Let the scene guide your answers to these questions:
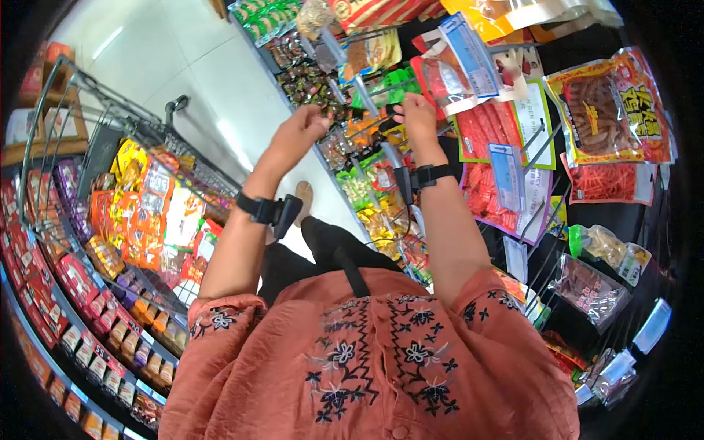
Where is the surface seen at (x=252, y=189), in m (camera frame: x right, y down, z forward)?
(-0.121, -0.040, 0.297)

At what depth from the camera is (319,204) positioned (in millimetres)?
1229

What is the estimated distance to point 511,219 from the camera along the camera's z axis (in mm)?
357

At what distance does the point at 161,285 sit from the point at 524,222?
3.303ft

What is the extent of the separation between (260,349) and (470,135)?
54.8 centimetres

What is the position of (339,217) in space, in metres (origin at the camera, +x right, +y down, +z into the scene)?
(0.003, -0.001, 1.203)

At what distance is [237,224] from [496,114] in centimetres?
49.6

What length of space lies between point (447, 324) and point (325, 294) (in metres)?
0.22

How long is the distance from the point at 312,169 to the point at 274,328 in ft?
3.36

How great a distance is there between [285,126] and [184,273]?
0.62m

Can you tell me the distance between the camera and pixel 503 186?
211 millimetres

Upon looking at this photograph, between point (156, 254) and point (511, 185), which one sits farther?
point (156, 254)

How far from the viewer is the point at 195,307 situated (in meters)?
0.24

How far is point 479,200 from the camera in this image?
43.4 centimetres

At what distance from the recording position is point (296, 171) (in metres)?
1.18

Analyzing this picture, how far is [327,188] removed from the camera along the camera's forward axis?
1.19m

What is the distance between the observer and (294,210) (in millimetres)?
350

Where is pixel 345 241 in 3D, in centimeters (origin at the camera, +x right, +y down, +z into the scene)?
(2.4, 8.0, 77.7)

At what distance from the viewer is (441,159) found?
34.0 cm
